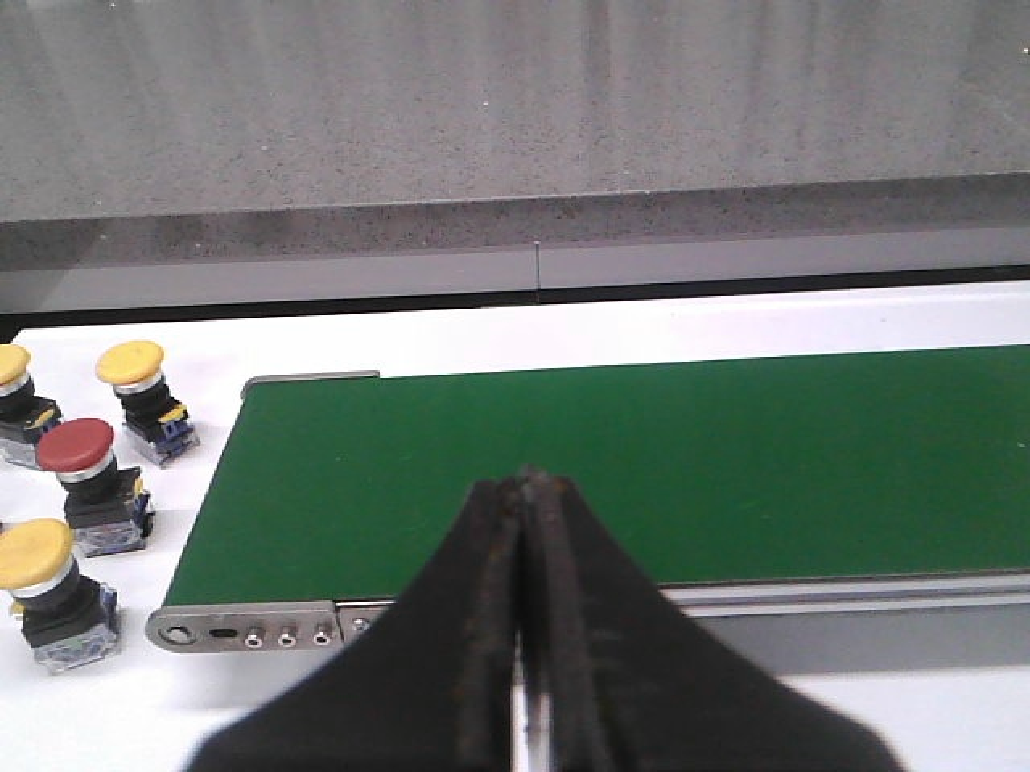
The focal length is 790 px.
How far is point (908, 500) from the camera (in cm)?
36.3
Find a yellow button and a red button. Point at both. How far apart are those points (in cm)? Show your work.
Yellow button: pixel (37, 546), depth ≈ 36.0 cm
Red button: pixel (73, 446), depth ≈ 41.1 cm
Gap in the image plane ≈ 4.1 cm
Depth gap = 41.1 - 36.0 = 5.1 cm
Straight-line distance = √(gap in the image plane² + depth gap²) = √(4.1² + 5.1²) = 6.5 cm
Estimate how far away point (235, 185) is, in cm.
60.0
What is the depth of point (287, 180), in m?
0.60
